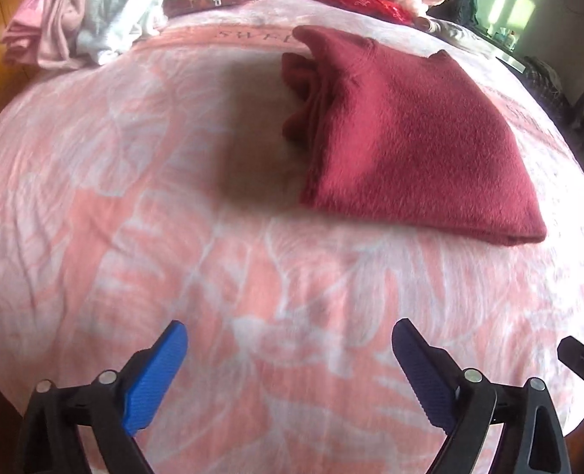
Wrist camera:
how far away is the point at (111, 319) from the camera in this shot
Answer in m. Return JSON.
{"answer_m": 0.145}
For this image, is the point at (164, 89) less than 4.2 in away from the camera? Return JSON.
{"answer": false}
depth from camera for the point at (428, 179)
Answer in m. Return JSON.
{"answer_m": 0.168}
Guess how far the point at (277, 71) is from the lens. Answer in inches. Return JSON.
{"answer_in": 11.3}
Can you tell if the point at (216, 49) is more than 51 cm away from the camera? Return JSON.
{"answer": false}
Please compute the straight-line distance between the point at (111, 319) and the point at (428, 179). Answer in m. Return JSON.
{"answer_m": 0.245}
